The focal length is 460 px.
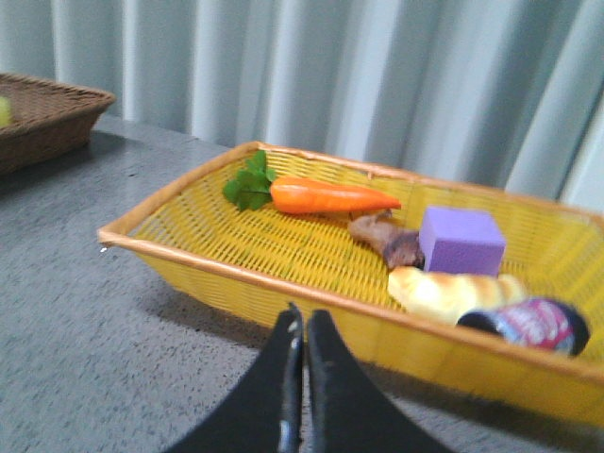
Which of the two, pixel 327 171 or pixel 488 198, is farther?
pixel 327 171

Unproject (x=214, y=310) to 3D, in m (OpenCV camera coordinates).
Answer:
(-0.071, 0.074, 0.362)

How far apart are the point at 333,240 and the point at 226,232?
11.2 cm

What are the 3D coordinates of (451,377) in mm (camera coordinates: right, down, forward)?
(93, 103, 296)

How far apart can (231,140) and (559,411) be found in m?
0.631

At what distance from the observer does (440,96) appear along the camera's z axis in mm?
683

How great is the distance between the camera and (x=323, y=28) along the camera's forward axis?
0.675m

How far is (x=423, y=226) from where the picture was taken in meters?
0.445

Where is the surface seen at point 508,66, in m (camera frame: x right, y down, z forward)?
(0.271, -0.201, 0.624)

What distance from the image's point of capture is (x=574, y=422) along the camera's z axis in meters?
0.304

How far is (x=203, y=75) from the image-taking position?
741mm

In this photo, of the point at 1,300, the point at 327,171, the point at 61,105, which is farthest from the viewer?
the point at 61,105

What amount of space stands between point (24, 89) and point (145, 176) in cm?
25.8

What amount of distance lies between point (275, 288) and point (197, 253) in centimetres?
14.7

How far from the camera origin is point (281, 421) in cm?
6.8

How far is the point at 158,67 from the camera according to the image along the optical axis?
30.33 inches

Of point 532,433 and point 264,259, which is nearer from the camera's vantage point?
point 532,433

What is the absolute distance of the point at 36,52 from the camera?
0.824 meters

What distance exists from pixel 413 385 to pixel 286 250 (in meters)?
0.182

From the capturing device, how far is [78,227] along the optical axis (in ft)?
1.477

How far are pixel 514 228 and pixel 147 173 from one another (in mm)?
442

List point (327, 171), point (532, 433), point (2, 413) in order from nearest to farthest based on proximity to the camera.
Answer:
point (2, 413) < point (532, 433) < point (327, 171)

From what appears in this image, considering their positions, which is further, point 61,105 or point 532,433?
point 61,105
